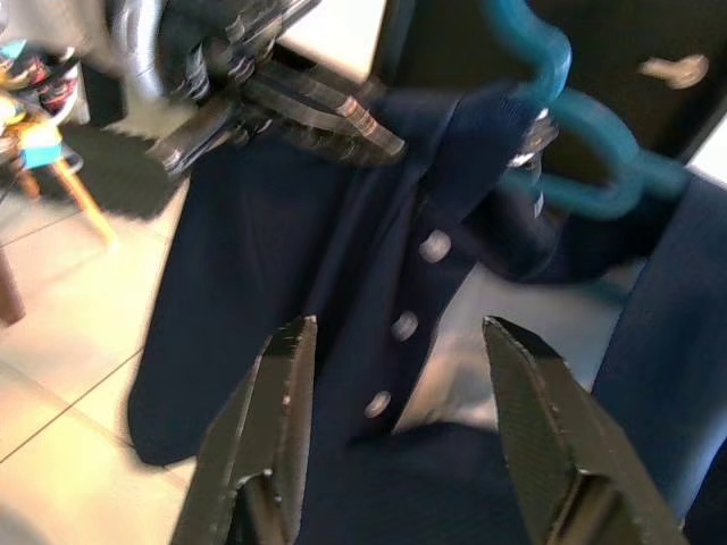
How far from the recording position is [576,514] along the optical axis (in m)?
0.07

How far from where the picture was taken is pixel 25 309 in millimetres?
1002

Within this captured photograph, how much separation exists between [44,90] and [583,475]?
123.0 centimetres

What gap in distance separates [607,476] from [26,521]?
1.12 meters

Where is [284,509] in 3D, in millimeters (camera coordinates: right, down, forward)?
(-12, 39, 72)

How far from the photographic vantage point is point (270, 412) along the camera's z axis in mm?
75

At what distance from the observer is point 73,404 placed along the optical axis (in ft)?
3.12

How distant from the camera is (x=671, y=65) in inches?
36.67

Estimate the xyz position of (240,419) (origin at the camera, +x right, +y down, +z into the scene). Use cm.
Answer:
(-2.0, 2.5, 7.4)

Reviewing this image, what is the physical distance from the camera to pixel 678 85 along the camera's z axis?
94.0 centimetres

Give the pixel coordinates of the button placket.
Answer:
[403,327]

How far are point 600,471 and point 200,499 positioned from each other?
0.189ft

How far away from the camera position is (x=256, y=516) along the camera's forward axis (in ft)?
0.22

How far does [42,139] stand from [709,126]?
1.39m

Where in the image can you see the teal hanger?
(569, 114)

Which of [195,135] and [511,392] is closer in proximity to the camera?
[511,392]

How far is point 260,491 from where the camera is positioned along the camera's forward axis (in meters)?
0.07
